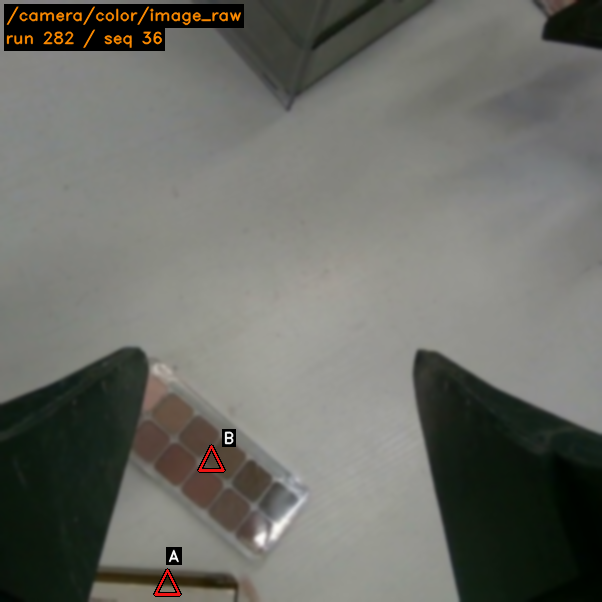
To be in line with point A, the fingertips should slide sixty-five millimetres left.
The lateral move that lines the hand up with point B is forty-five millimetres left.
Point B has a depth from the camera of two hundred ninety-six millimetres.
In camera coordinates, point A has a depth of two hundred seventy-one millimetres.
